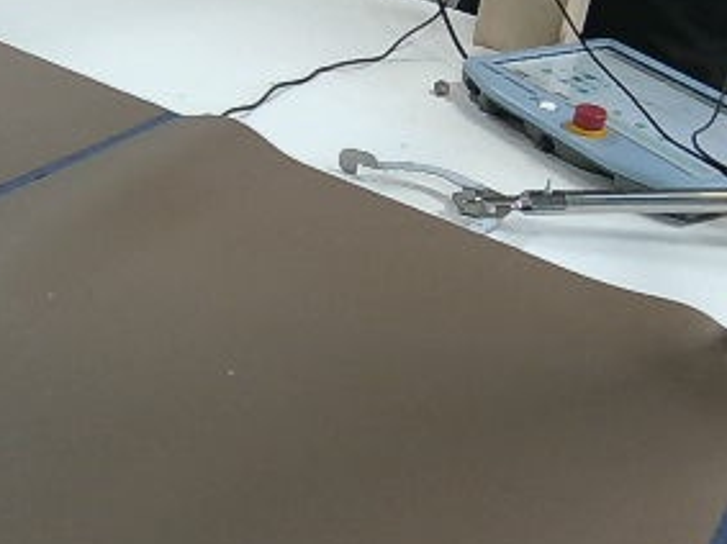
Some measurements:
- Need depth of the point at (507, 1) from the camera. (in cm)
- It's 123.5 centimeters away.
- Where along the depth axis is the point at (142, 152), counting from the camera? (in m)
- About 0.698 meters from the camera.
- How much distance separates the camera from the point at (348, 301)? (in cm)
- About 59.1 centimeters.
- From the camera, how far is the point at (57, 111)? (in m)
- The point at (57, 111) sits about 0.727 meters away.
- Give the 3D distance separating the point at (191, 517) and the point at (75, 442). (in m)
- About 0.060 meters, straight-line.
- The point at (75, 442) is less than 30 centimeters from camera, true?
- No.
